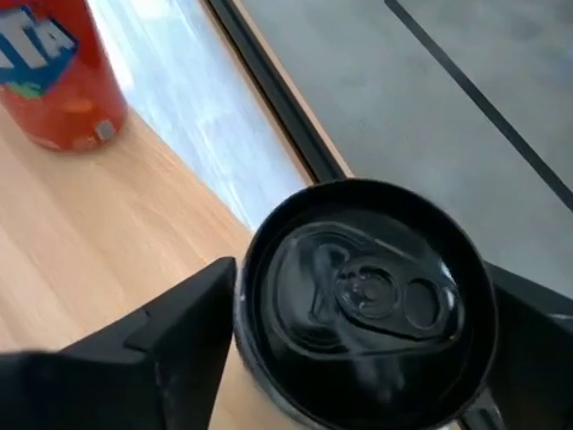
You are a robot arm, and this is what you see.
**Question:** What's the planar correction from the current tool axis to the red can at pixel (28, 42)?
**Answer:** 14.2 centimeters left; 6.8 centimeters up

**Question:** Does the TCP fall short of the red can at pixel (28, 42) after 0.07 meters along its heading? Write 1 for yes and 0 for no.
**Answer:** 1

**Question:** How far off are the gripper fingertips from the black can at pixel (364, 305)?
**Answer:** Roughly 2.4 centimeters

